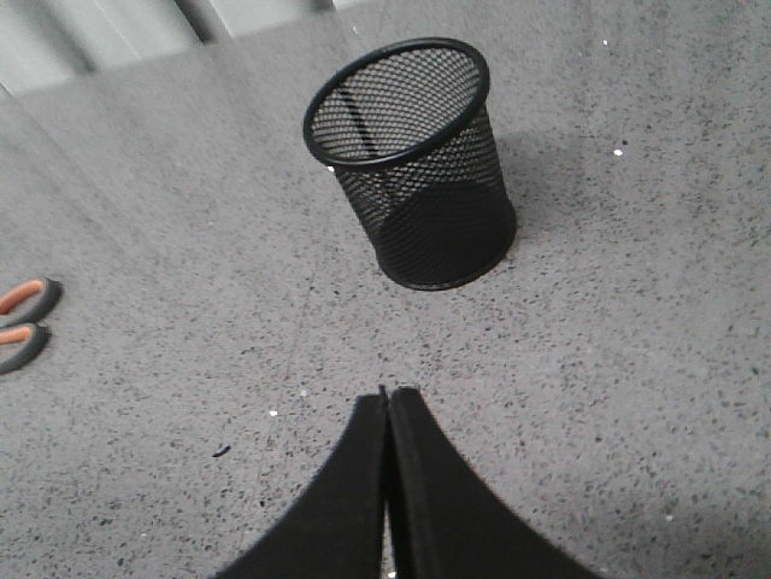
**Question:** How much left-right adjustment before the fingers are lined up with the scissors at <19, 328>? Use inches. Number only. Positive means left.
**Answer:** +9.7

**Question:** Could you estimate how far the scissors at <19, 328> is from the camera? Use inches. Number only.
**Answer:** 15.8

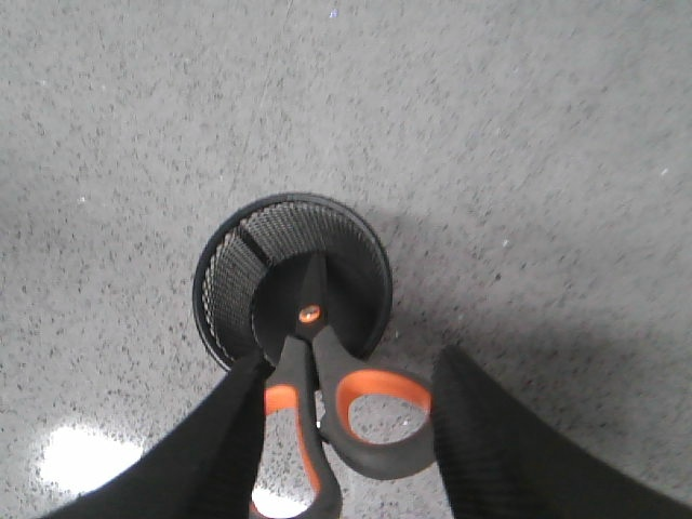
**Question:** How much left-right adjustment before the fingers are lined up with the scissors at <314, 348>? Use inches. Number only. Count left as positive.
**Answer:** +0.5

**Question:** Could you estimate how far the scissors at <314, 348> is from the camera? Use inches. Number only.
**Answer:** 7.4

